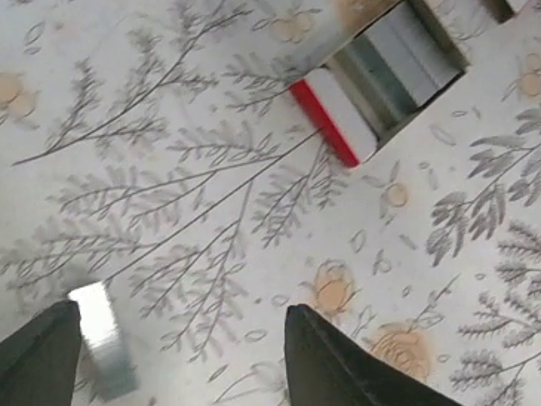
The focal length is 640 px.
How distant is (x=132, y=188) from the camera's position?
21.1cm

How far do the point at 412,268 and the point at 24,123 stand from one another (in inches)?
6.00

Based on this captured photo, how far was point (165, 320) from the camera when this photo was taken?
208 millimetres

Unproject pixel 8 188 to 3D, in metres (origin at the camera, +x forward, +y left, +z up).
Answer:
(0.194, 0.083, 0.005)

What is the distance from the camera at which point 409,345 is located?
0.806 feet

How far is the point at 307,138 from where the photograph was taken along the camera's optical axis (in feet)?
0.796

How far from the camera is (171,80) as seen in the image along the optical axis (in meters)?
0.224

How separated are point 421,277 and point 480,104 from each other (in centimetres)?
8.0

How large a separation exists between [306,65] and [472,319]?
0.389 ft

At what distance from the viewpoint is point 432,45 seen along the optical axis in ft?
0.863

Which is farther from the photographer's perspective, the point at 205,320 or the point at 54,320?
the point at 205,320

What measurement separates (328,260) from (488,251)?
7.4 cm

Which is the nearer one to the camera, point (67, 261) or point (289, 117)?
point (67, 261)

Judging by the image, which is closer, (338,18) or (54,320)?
(54,320)

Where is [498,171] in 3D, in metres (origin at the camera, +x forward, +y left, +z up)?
(0.278, -0.093, 0.013)

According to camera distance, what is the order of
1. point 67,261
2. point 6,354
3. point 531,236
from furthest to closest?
point 531,236 > point 67,261 > point 6,354

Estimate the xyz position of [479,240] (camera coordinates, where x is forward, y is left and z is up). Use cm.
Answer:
(26.8, -8.3, -1.6)

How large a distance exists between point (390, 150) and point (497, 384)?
10.2 centimetres

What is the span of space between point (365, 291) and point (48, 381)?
0.474 ft

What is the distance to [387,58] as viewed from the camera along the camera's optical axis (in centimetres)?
25.3

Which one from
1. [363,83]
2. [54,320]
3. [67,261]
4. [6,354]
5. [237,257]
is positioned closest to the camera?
[6,354]

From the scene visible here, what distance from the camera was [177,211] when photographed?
21.6cm

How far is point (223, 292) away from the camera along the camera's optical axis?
0.218m
